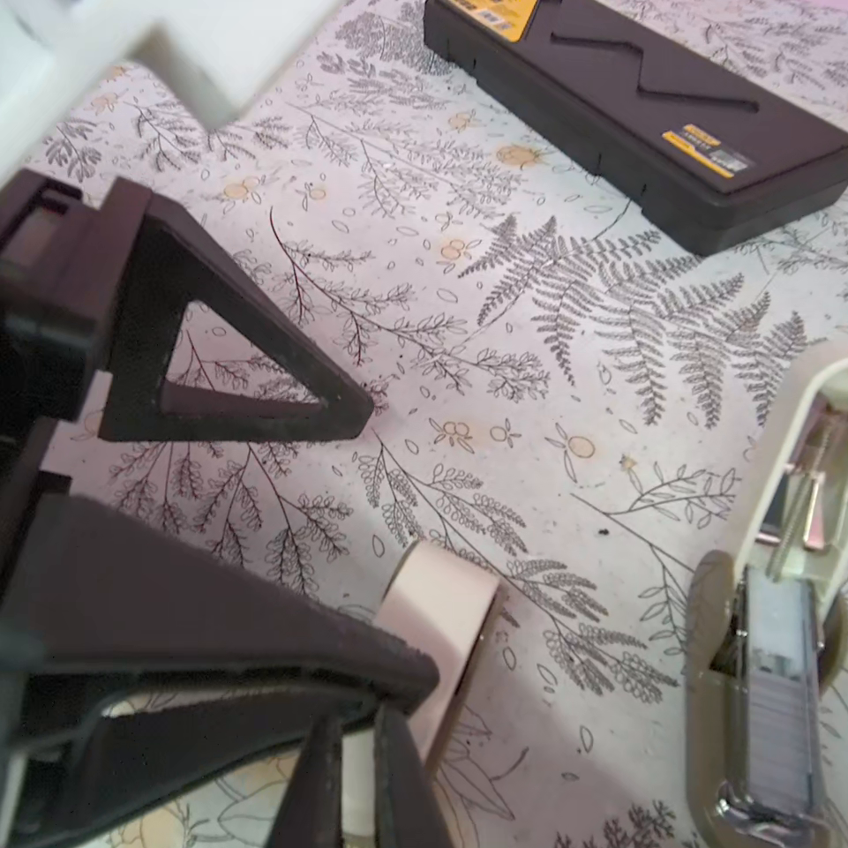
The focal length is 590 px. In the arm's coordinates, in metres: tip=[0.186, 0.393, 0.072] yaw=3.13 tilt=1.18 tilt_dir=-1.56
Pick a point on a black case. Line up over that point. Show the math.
Black case: at (599, 81)
Going straight down, the gripper lands at: (363, 818)
Offset right in the picture ≈ 0.125 m
Offset up in the picture ≈ 0.290 m
Picture right, in the arm's axes = (cos(yaw), sin(yaw)) = (cos(3.13), sin(3.13)) = (-1.000, 0.012)
Picture up, in the arm's axes = (-sin(yaw), cos(yaw)) = (-0.012, -1.000)
Move = offset right · picture right + offset up · picture up = 0.125 · (-1.000, 0.012) + 0.290 · (-0.012, -1.000) = (-0.128, -0.288) m
Goal = tip + move = (0.186, 0.393) + (-0.128, -0.288) = (0.058, 0.105) m
Length of the move = √((-0.128)² + (-0.288)²) = 0.315 m
Lined up already (within 0.02 m)? 0.315 ≥ 0.02, so no
